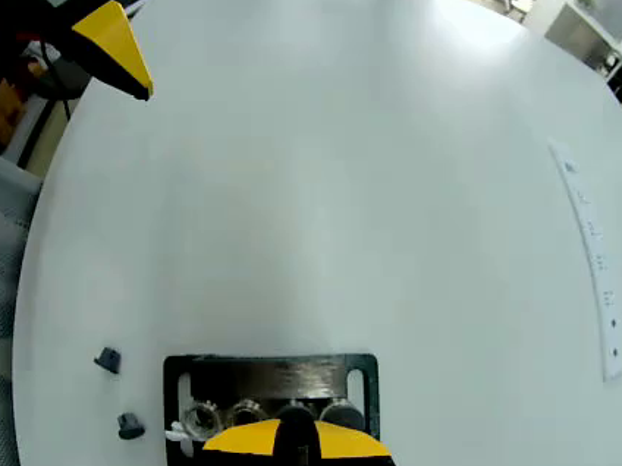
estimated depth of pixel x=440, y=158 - 26.1cm
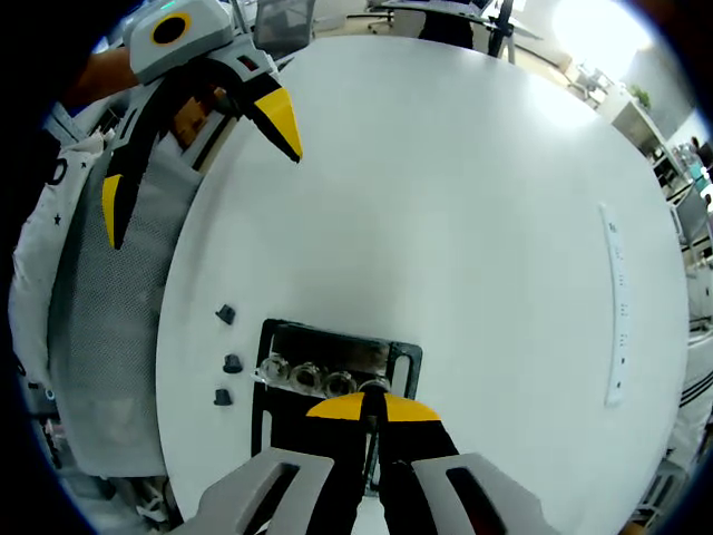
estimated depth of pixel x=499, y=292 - 19.3cm
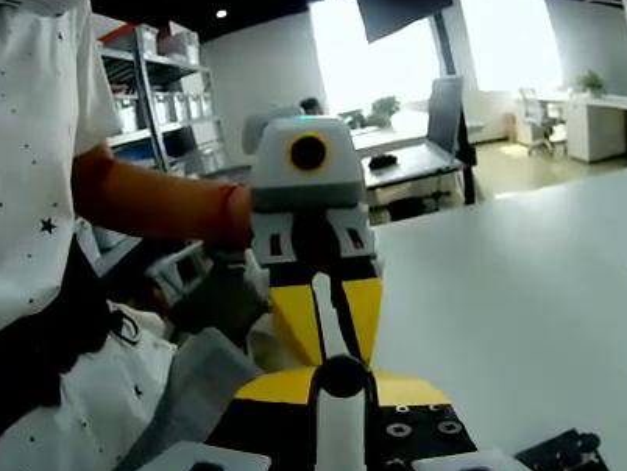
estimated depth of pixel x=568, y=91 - 323.1cm
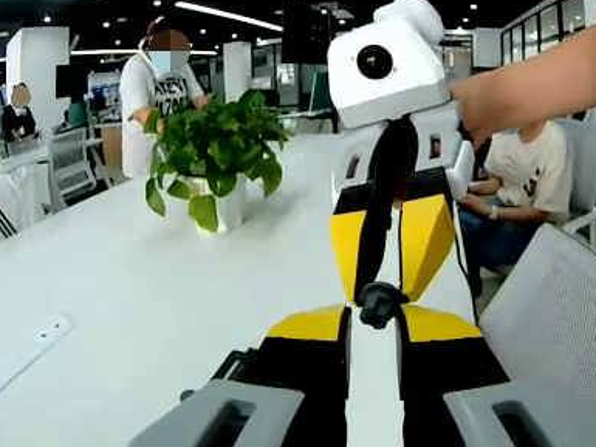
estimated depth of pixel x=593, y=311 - 19.6cm
